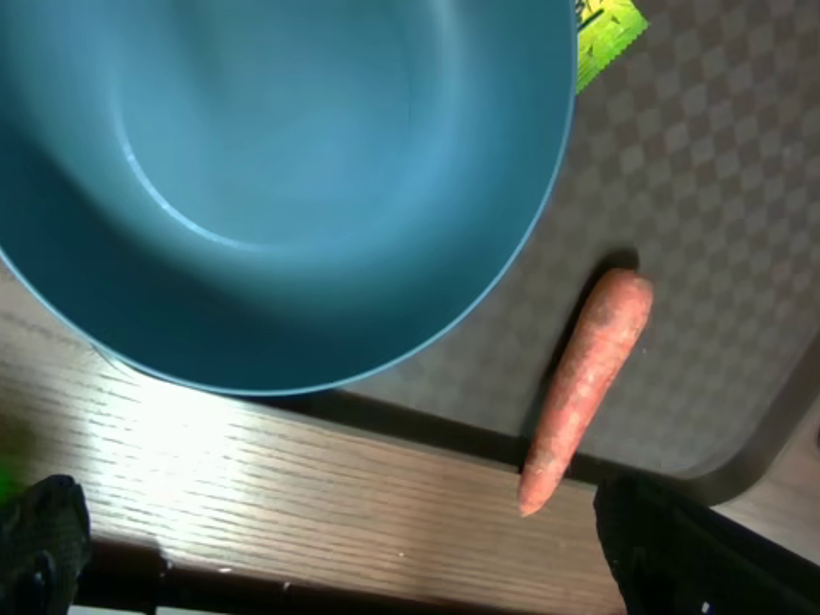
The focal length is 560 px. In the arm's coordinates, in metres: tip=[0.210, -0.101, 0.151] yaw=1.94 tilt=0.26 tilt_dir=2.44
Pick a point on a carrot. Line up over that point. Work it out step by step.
Carrot: pixel (615, 310)
Going straight down, the gripper lands at: (255, 276)
Error right in the image ≈ 0.166 m
Error up in the image ≈ -0.022 m
Image right, in the arm's axes = (cos(yaw), sin(yaw)) = (cos(1.94), sin(1.94)) = (-0.361, 0.933)
Image up, in the arm's axes = (-sin(yaw), cos(yaw)) = (-0.933, -0.361)
Move = error right × image right + error up × image up = 0.166 × (-0.361, 0.933) + (-0.022) × (-0.933, -0.361) = (-0.039, 0.163) m
Target = tip + move = (0.210, -0.101) + (-0.039, 0.163) = (0.171, 0.062) m
Distance to move = √((-0.039)² + 0.163²) = 0.168 m
Lined up before moving (within 0.02 m)? 0.168 ≥ 0.02, so no
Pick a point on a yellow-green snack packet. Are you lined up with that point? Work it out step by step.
Yellow-green snack packet: pixel (612, 24)
Going straight down, the gripper lands at: (255, 276)
Error right in the image ≈ 0.150 m
Error up in the image ≈ 0.100 m
Image right, in the arm's axes = (cos(yaw), sin(yaw)) = (cos(1.94), sin(1.94)) = (-0.361, 0.933)
Image up, in the arm's axes = (-sin(yaw), cos(yaw)) = (-0.933, -0.361)
Move = error right × image right + error up × image up = 0.150 × (-0.361, 0.933) + 0.100 × (-0.933, -0.361) = (-0.147, 0.104) m
Target = tip + move = (0.210, -0.101) + (-0.147, 0.104) = (0.063, 0.003) m
Distance to move = √((-0.147)² + 0.104²) = 0.180 m
Lined up (within 0.02 m)? 0.180 ≥ 0.02, so no
